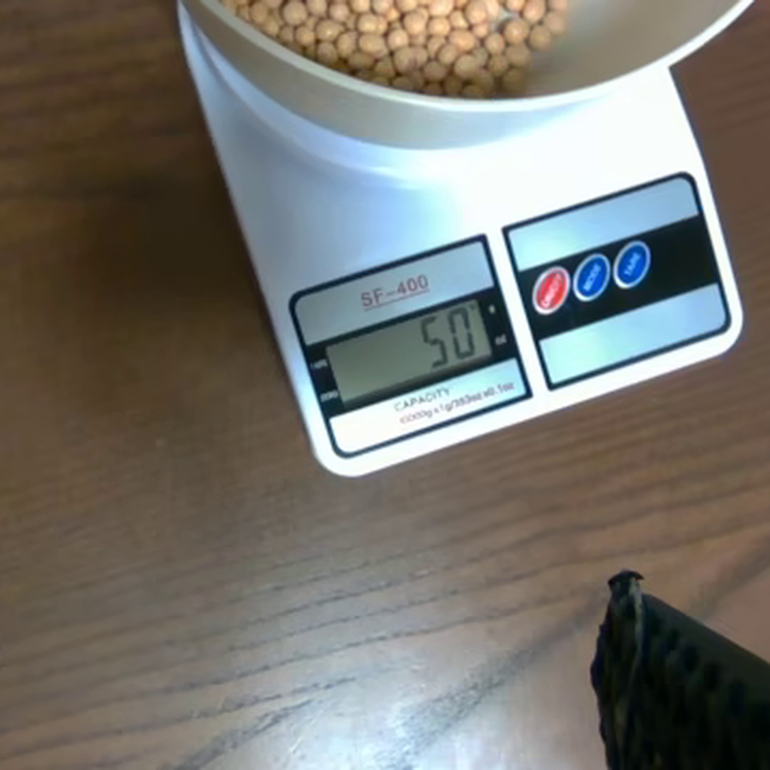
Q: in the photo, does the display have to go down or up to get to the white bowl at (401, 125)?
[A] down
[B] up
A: B
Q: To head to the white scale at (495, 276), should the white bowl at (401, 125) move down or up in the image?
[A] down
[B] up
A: A
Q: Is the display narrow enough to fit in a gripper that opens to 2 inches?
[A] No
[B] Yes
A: B
